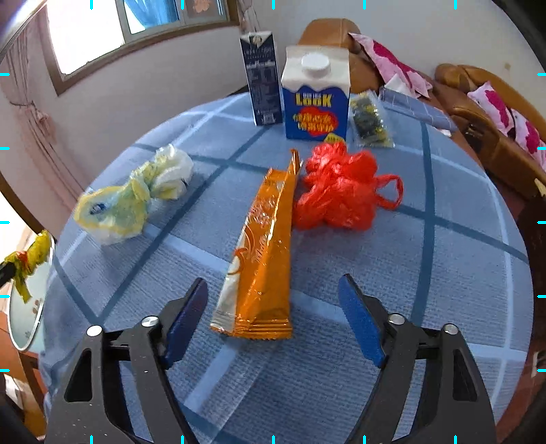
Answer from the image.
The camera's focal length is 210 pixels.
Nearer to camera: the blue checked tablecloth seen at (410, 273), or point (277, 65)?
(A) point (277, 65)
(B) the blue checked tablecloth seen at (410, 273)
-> B
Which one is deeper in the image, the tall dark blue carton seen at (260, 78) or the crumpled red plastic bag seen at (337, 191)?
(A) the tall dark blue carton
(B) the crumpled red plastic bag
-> A
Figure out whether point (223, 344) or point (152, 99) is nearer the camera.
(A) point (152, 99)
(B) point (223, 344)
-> B
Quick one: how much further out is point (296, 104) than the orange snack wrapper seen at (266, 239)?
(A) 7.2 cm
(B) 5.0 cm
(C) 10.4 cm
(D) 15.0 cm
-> A
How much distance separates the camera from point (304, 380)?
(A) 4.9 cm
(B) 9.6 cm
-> B
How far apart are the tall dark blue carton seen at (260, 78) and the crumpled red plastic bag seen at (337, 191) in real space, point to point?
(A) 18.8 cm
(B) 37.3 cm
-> A
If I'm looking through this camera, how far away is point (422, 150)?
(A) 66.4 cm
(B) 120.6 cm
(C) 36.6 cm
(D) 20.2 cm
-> D
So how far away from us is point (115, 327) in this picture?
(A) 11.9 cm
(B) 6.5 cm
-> A
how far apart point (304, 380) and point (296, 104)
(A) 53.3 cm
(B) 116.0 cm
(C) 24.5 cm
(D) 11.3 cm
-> C
